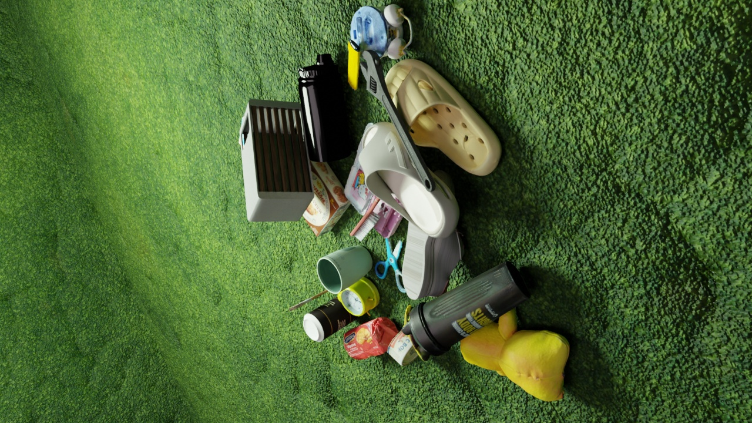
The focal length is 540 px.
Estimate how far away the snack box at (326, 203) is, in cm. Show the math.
Edge pixels: (327, 163), (317, 236)
Actual size across the line of sight ≈ 16.7 cm
Size in pixels = √((327 − 317)² + (236 − 163)²) = 74 px
Distance = focal length × actual size ÷ size in pixels = 540 × 16.7 ÷ 74 = 121.9 cm
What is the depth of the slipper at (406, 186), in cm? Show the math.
Edge pixels: (362, 137), (450, 234)
Actual size across the line of sight ≈ 22.3 cm
Size in pixels = √((450 − 362)² + (234 − 137)²) = 131 px
Distance = focal length × actual size ÷ size in pixels = 540 × 22.3 ÷ 131 = 91.9 cm
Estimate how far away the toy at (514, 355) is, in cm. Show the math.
Edge pixels: (460, 341), (563, 394)
Actual size across the line of sight ≈ 20.0 cm
Size in pixels = √((563 − 460)² + (394 − 341)²) = 116 px
Distance = focal length × actual size ÷ size in pixels = 540 × 20.0 ÷ 116 = 93.1 cm
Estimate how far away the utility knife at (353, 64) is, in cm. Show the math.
Edge pixels: (354, 41), (353, 89)
Actual size across the line of sight ≈ 8.7 cm
Size in pixels = √((354 − 353)² + (89 − 41)²) = 48 px
Distance = focal length × actual size ÷ size in pixels = 540 × 8.7 ÷ 48 = 97.9 cm
